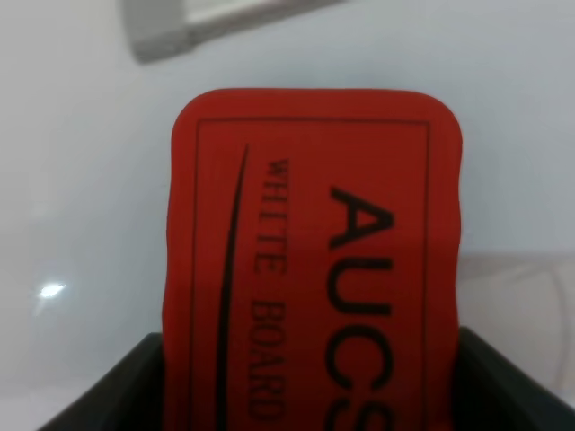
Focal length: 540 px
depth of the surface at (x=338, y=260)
92 millimeters
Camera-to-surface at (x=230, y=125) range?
93 millimeters
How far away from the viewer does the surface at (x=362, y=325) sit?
92 millimeters
